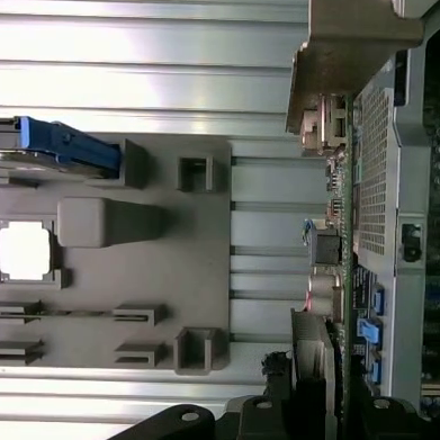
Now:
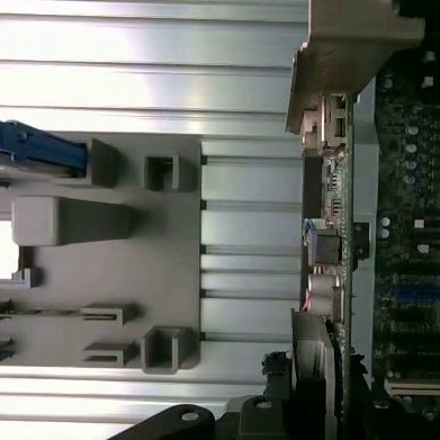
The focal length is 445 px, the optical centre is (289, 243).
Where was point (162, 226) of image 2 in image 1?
[191, 227]
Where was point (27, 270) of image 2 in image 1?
[57, 271]
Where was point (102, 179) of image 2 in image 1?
[134, 180]
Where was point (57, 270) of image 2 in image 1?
[87, 271]
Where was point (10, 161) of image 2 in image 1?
[54, 162]
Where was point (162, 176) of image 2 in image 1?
[192, 176]
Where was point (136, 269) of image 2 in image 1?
[166, 270]
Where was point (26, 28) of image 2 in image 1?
[56, 29]
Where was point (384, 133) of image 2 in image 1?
hidden
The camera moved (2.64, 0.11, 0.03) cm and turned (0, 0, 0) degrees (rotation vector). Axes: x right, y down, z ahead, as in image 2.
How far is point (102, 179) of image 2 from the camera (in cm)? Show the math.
Match in image 1: (134, 180)
Lens distortion: small
Corrected for the turn = (134, 180) rotated by (0, 0, 0) degrees = (134, 180)
Shift in x = 134 - 102 = 32 px
Pixels from centre = 134 - 289 = -155 px
Depth = (focal length * move right - pixels from centre * move ahead) / shift = (445 * 2.64 - (-155) * 0.03) / 32 = (1174.8 - (-4.65)) / 32 = 1179.45 / 32 = 36.9 cm
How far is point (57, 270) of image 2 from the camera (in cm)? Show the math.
Match in image 1: (87, 271)
Lens distortion: small
Corrected for the turn = (87, 271) rotated by (0, 0, 0) degrees = (87, 271)
Shift in x = 87 - 57 = 30 px
Pixels from centre = 87 - 289 = -202 px
Depth = (focal length * move right - pixels from centre * move ahead) / shift = (445 * 2.64 - (-202) * 0.03) / 30 = (1174.8 - (-6.06)) / 30 = 1180.86 / 30 = 39.4 cm
